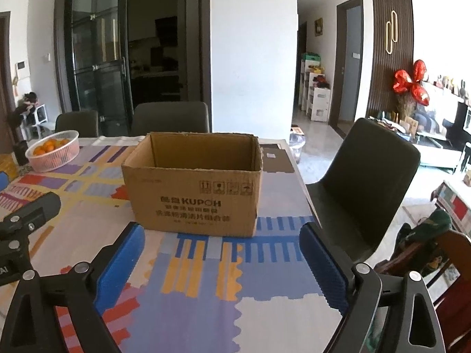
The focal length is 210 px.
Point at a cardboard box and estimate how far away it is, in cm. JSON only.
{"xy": [187, 183], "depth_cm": 32.5}
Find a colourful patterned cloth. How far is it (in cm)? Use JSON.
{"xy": [202, 304], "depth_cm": 26.5}
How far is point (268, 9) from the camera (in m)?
1.14
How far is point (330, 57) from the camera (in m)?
3.03
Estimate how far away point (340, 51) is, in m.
2.73
